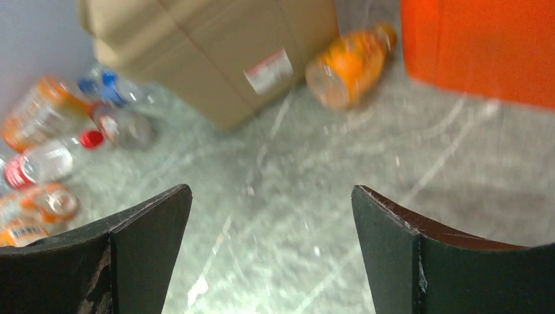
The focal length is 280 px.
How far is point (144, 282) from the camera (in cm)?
10.0
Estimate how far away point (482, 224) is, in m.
0.260
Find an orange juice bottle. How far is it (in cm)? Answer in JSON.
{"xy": [343, 71], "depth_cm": 29.7}
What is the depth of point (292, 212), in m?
0.330
